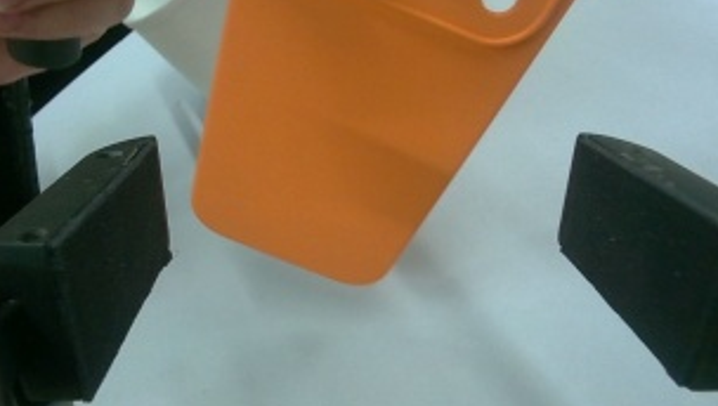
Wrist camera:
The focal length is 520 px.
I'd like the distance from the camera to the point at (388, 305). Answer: About 218 mm.
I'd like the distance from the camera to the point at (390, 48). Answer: About 124 mm.
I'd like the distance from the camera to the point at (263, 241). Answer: About 176 mm.
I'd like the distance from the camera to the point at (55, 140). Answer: About 407 mm.
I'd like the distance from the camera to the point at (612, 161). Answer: About 80 mm.
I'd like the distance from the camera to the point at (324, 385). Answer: About 210 mm.
